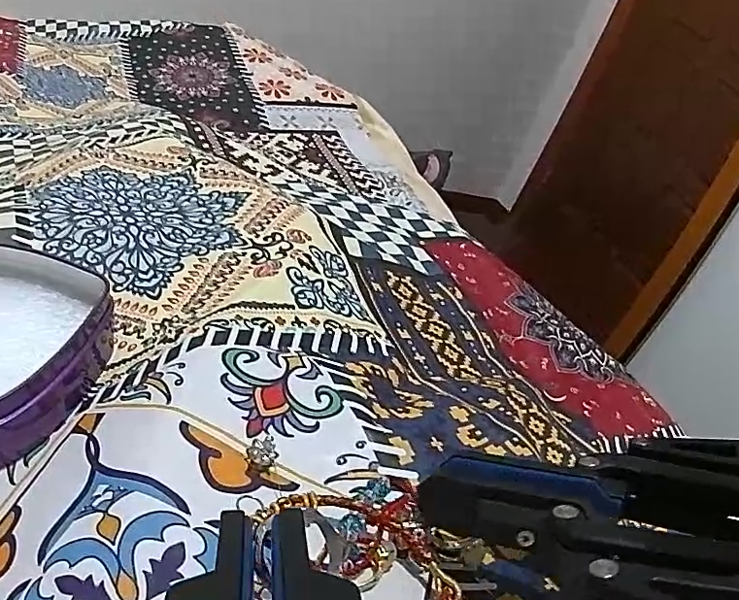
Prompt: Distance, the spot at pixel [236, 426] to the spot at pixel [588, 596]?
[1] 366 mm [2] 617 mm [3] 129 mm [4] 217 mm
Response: 3

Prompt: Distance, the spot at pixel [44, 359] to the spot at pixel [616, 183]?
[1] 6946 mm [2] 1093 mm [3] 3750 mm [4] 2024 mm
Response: 4

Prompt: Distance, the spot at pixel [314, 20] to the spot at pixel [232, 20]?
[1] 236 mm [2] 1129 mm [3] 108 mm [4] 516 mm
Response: 1

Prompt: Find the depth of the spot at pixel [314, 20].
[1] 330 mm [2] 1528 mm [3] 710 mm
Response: 2

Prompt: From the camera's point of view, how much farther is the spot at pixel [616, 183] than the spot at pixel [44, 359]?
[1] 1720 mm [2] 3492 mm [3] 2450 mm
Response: 1

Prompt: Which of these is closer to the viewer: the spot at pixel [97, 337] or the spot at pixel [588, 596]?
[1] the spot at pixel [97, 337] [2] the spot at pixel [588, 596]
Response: 2

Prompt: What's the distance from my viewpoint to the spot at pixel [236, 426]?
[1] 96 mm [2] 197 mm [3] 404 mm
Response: 2

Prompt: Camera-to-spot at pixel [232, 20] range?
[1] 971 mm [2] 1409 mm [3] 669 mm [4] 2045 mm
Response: 2

